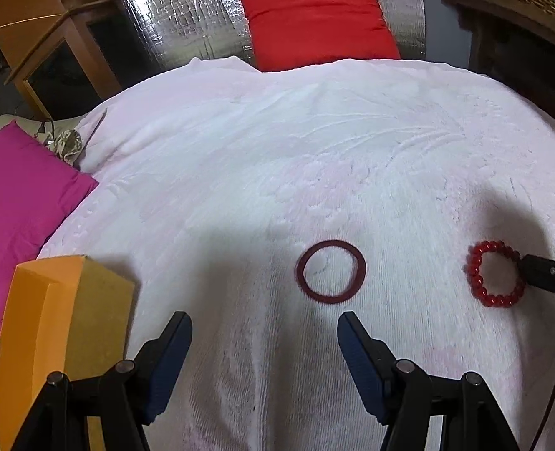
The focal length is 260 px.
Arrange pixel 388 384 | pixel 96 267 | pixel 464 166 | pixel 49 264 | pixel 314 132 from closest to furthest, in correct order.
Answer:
pixel 388 384
pixel 96 267
pixel 49 264
pixel 464 166
pixel 314 132

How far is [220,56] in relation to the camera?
0.774 meters

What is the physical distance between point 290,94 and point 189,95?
0.694ft

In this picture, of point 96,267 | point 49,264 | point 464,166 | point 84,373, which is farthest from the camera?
point 464,166

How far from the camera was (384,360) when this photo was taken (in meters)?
0.075

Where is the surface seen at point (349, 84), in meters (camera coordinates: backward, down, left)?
(-0.380, -0.242, -0.125)

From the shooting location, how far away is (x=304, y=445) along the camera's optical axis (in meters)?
0.113

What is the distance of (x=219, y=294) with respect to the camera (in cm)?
19.5

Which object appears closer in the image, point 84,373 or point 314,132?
point 84,373

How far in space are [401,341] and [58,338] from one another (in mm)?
342

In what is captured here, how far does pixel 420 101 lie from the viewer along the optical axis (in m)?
0.314

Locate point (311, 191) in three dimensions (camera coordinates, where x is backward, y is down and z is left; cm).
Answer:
(-23.6, -3.2, -3.2)

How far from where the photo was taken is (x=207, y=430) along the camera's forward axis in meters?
0.128

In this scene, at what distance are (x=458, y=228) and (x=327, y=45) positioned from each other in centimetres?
60.0

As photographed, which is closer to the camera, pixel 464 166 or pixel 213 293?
pixel 213 293

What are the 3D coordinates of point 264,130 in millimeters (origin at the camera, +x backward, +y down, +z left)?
(-328, -128, 16)

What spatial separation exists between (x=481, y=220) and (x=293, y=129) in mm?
242

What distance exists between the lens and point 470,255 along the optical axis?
16.1cm

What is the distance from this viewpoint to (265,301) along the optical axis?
182mm

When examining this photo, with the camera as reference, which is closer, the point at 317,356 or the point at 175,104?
the point at 317,356

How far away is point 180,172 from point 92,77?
0.692 m

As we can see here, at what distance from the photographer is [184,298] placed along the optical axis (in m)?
0.199

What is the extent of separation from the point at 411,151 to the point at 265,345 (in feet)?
0.785
